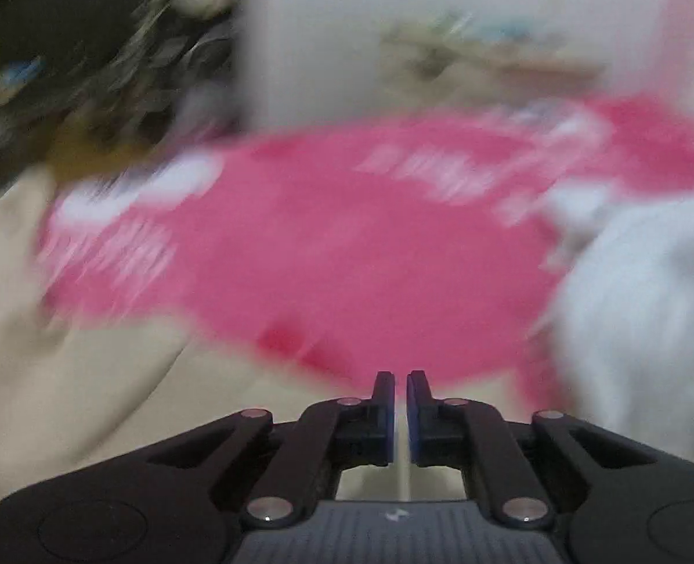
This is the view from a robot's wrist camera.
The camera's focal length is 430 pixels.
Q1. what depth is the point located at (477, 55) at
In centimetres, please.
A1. 90.8

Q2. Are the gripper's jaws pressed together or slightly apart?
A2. Slightly apart

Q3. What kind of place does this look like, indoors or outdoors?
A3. Indoors, in a room

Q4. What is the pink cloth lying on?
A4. Beige fabric

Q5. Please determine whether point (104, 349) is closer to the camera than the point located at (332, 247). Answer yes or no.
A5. Yes.

